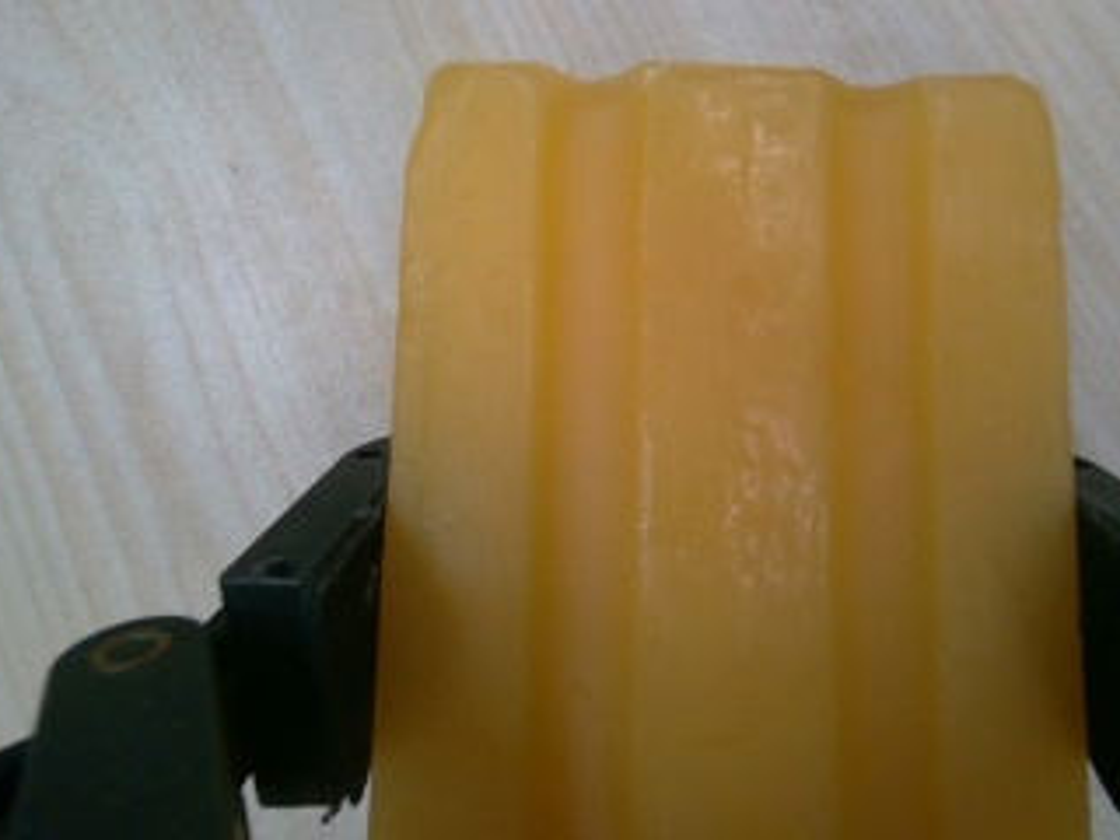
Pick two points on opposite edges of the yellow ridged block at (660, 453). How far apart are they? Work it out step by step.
Physical size ≈ 6.9 cm
Opposite edges: (393, 453), (1069, 453)
Apparent size = 1069 - 393 = 676 px
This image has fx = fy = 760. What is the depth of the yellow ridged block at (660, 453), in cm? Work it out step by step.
Depth = focal length · physical size / apparent size = 760 · 6.9 / 676 = 7.8 cm
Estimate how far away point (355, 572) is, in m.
0.07
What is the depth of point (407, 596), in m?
0.08
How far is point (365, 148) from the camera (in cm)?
11.3
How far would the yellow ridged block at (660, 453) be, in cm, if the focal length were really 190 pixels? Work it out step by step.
Depth = focal length · physical size / apparent size = 190 · 6.9 / 676 = 1.9 cm
